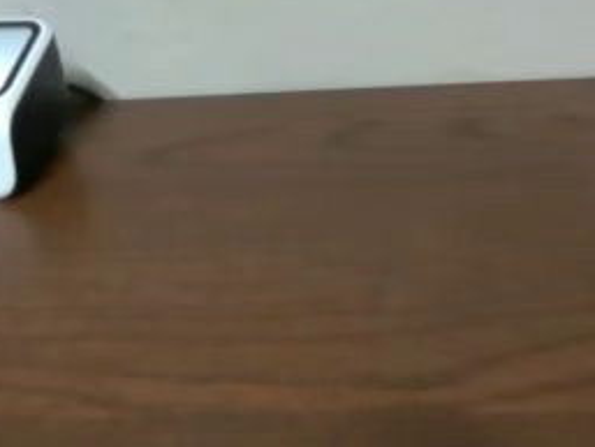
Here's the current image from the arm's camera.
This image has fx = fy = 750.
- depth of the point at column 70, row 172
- Roughly 510 mm
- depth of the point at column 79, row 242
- Roughly 437 mm
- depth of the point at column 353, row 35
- Roughly 580 mm
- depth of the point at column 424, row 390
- Roughly 326 mm
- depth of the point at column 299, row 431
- Roughly 312 mm
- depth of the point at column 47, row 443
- Roughly 313 mm
